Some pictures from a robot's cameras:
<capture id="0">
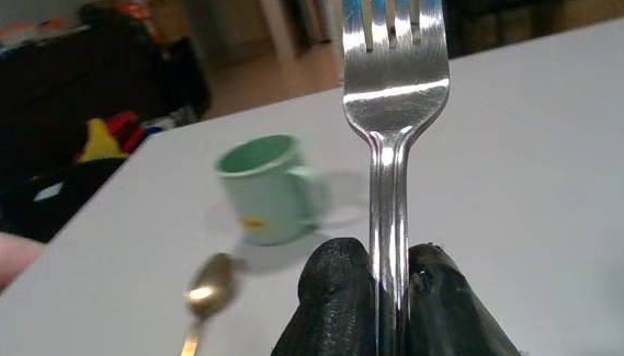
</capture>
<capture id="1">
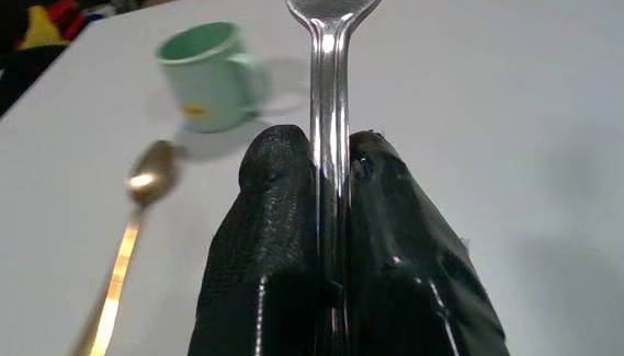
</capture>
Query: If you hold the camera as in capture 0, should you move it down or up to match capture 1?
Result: down
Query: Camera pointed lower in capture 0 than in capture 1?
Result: no
